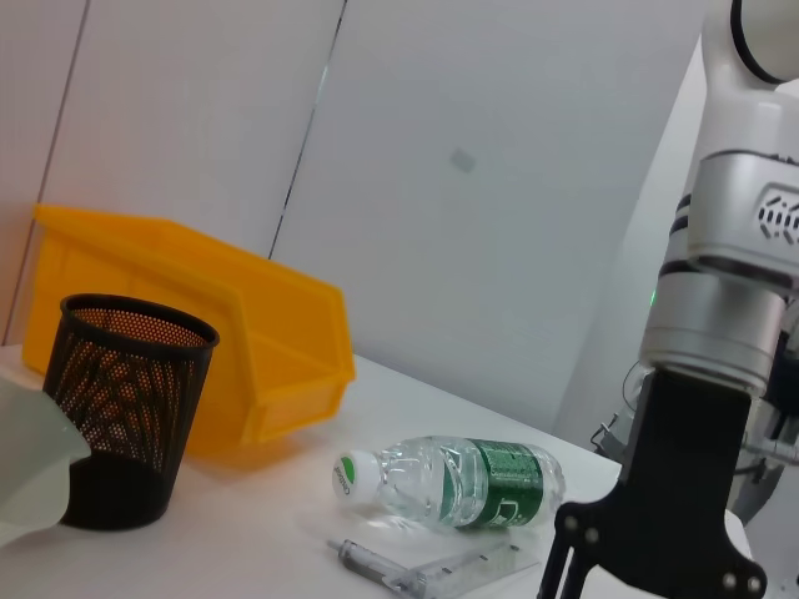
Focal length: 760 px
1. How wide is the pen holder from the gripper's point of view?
6.7cm
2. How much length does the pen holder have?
12.7cm
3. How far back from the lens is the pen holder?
38.2cm
